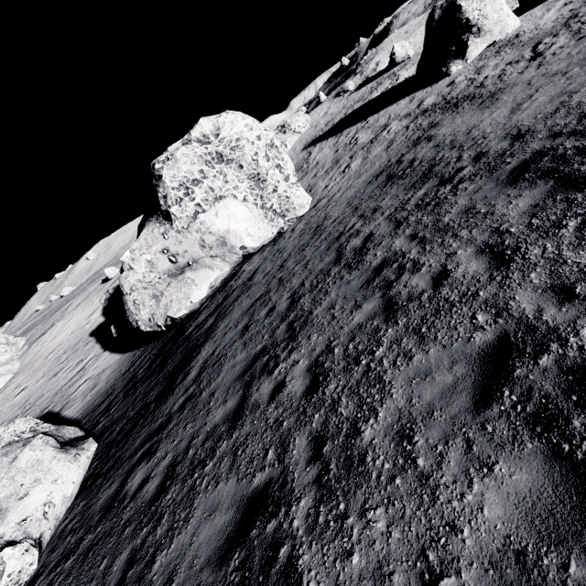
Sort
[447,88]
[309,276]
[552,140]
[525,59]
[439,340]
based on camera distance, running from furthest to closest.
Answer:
[447,88], [525,59], [309,276], [552,140], [439,340]

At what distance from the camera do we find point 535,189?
20.1ft

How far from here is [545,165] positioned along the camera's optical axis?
6574 millimetres

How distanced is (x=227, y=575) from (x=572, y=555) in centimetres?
383

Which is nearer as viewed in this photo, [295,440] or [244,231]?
[295,440]

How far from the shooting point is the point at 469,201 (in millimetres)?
7410

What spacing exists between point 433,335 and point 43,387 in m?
39.9

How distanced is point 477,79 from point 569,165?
14968 millimetres

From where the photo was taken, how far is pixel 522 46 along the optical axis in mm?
16312

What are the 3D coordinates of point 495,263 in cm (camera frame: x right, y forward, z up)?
(361, 521, 53)

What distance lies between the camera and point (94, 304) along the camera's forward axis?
42.8 metres

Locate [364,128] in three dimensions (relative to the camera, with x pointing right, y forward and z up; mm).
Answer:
(5979, 24375, 13673)

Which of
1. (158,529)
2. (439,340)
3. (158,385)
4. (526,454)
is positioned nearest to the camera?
(526,454)

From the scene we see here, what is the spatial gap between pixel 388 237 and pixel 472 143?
5167mm

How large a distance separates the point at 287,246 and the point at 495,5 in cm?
2137

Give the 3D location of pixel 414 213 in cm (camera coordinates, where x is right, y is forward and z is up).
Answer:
(368, 889, 240)

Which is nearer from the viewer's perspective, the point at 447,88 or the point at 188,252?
the point at 188,252

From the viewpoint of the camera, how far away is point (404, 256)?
7.34 metres

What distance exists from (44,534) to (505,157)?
1570cm

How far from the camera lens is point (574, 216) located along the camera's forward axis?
4.92m

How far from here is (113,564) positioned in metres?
5.47

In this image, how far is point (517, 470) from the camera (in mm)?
2863

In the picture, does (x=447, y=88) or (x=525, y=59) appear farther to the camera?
(x=447, y=88)
